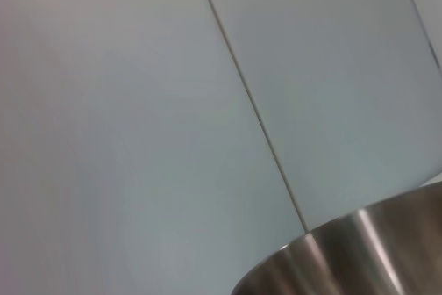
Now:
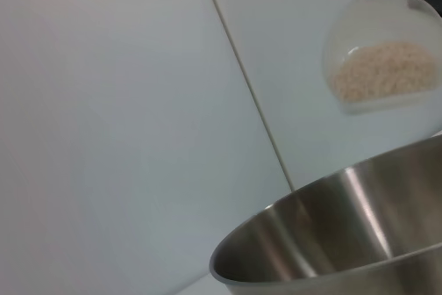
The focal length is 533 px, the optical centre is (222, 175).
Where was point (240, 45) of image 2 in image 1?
[254, 86]
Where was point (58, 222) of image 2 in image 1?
[76, 259]
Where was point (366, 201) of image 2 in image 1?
[379, 243]
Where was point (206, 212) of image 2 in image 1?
[220, 249]
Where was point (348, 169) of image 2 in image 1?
[361, 211]
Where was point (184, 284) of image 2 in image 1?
out of view
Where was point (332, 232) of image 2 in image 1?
[346, 273]
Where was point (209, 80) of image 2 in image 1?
[223, 120]
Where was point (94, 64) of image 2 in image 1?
[113, 106]
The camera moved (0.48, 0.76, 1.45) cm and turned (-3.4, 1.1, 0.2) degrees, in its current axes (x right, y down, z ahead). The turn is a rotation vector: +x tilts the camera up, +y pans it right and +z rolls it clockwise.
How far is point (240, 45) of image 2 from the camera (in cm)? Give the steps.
In image 1: (254, 86)
Lens distortion: small
Without the rotation = (254, 86) rotated by (3.4, -1.1, -0.2) degrees = (244, 53)
Parallax in y = 53 - 45 = 8 px, too small to triangulate
Depth by eye ≈ 68.6 cm
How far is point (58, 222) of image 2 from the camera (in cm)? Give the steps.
In image 1: (76, 259)
Lens distortion: small
Without the rotation = (76, 259) rotated by (3.4, -1.1, -0.2) degrees = (66, 228)
Parallax in x = 66 - 58 = 8 px, too small to triangulate
Depth by eye ≈ 56.1 cm
